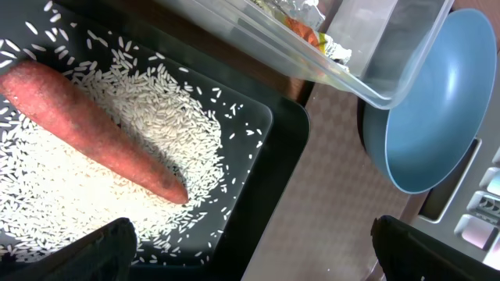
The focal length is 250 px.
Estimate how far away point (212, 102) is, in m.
0.199
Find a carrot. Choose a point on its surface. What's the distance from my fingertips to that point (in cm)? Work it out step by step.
Where the fingertips would meet: at (249, 230), depth ~ 9.5 cm
Carrot: at (37, 89), depth ~ 12.5 cm
Ahead = object depth - fingertip depth = 12.5 - 9.5 = 3.0 cm
Right of the fingertips ~ -10.6 cm
Down from the fingertips ~ -5.9 cm
Distance = sqrt(ahead**2 + right**2 + down**2) = sqrt(3.0**2 + (-10.6)**2 + (-5.9)**2) = 12.5 cm
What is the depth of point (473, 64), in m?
0.306
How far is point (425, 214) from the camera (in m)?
0.415
